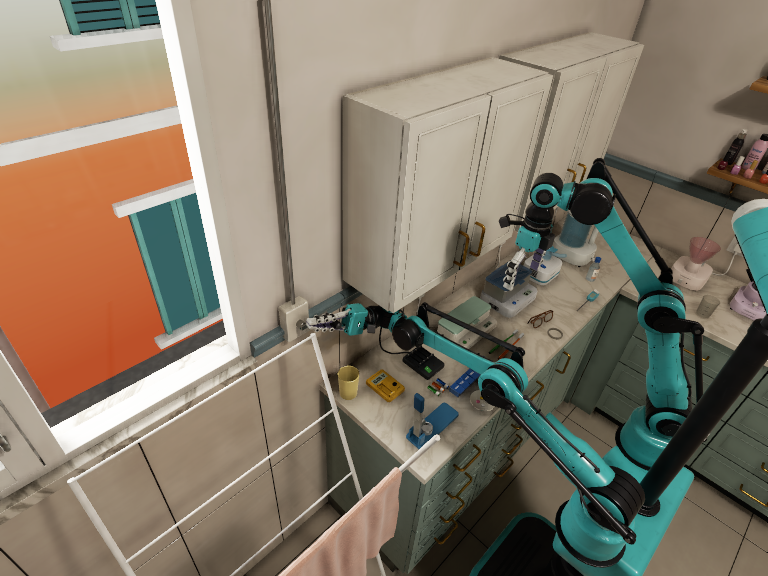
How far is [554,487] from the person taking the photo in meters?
2.38

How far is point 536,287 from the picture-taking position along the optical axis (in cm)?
220.4

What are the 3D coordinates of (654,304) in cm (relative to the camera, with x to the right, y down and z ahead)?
(62.8, 3.8, 113.2)

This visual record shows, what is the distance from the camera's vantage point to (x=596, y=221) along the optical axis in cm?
107.4

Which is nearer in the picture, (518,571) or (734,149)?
(518,571)

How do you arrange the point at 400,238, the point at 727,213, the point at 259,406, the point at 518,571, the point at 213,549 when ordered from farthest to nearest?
the point at 727,213, the point at 518,571, the point at 213,549, the point at 259,406, the point at 400,238

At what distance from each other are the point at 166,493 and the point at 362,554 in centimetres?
69.6

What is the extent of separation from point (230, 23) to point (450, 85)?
58.6 cm

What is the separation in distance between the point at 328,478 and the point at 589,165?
1711 mm

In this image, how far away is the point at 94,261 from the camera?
4329 millimetres

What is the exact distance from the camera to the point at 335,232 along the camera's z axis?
1392mm

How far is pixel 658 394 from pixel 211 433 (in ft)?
4.05

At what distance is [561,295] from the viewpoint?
2.17m

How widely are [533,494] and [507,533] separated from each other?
17.57 inches

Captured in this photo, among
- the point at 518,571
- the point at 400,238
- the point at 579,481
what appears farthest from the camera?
the point at 518,571

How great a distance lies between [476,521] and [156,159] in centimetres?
386.8

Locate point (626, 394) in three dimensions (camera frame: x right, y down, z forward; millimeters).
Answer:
(1231, 541, 2475)

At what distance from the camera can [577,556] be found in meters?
1.19

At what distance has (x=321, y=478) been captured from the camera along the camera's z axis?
209.4cm

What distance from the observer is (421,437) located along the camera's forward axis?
150.0cm

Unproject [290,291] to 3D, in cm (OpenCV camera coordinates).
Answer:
(-25.7, 1.0, 133.7)

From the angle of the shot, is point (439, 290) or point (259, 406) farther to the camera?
point (439, 290)
